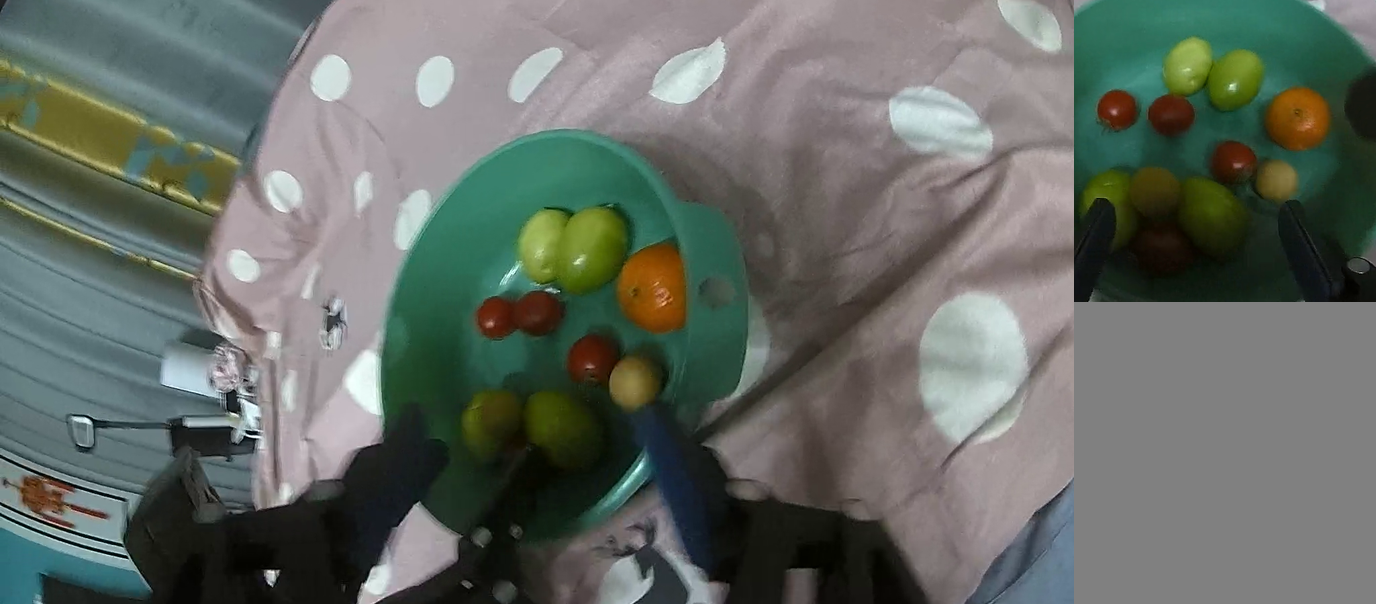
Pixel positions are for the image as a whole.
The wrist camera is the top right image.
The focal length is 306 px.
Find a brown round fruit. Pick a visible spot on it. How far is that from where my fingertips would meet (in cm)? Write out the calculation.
Where the fingertips would meet: at (1198, 203), depth ≈ 13.1 cm
Brown round fruit: at (1155, 191), depth ≈ 14.6 cm
Forward = object depth - fingertip depth = 14.6 - 13.1 = 1.5 cm
Right of the fingertips ≈ -2.1 cm
Down from the fingertips ≈ -0.2 cm
Distance = √(forward² + right² + down²) = √(1.5² + (-2.1)² + (-0.2)²) = 2.6 cm
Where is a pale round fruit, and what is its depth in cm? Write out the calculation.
Location: (1276, 179)
Edges: (1270, 201), (1283, 161)
Size in the image = √((1283 - 1270)² + (201 - 161)²) = 42 px
True size ≈ 2.4 cm
Distance = focal length × true size / size in the image = 306 × 2.4 / 42 = 17.5 cm
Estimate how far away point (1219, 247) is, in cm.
14.3
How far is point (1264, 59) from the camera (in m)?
0.224
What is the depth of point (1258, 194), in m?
0.176
